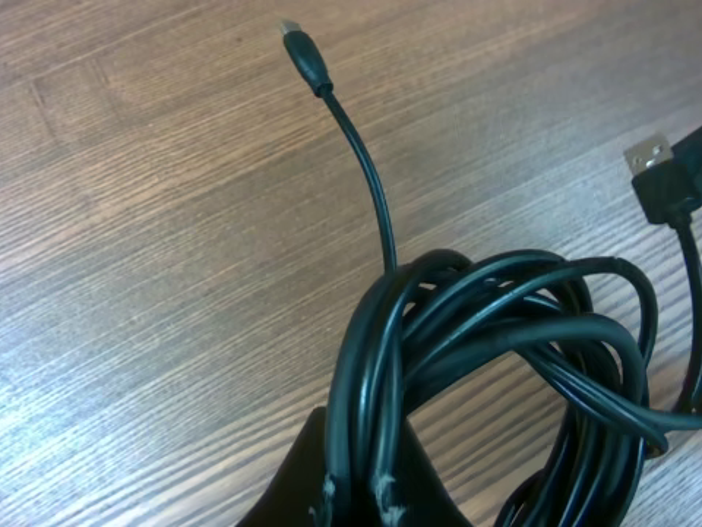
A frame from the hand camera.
Q1. How much further away from here is the surface at (x=106, y=280) than the surface at (x=310, y=428), in millimetres? Just the number.
A1. 171

Q2. What's the z-distance of the surface at (x=480, y=397) from the camera, in millimetres? Just the number.
A2. 266

Q3. Find the distance between the surface at (x=65, y=66) and the camera. Answer in millimetres. Just the number.
A3. 274

Q4. Of the two, the surface at (x=148, y=354) and the surface at (x=391, y=136), which one is farther back?
A4. surface at (x=391, y=136)

Q5. how far is it the surface at (x=325, y=319) to the surface at (x=65, y=66)
Answer in millimetres. Just the number.
A5. 209

Q6. depth of the surface at (x=325, y=319)
Answer in millimetres. Just the number.
A6. 264

